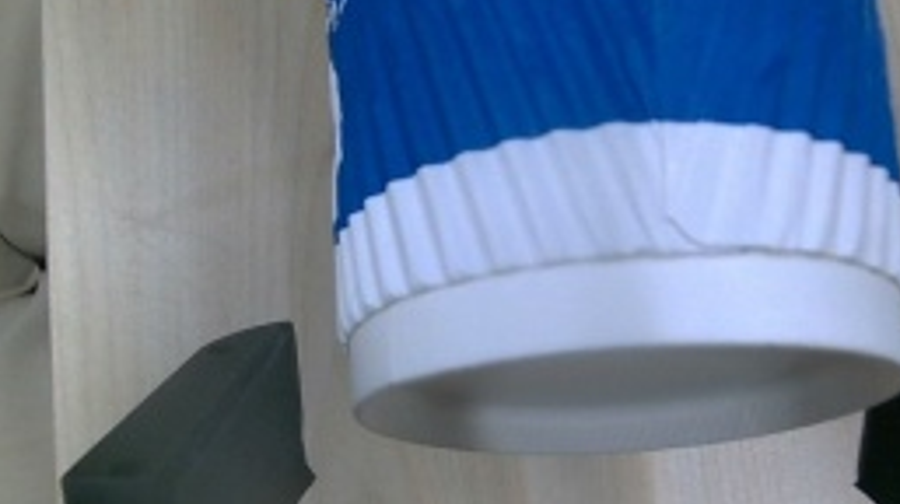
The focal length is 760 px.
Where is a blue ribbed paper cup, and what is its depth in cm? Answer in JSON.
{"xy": [625, 246], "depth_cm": 5.9}
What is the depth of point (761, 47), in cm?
6.2
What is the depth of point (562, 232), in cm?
6.0
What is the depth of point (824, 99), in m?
0.065
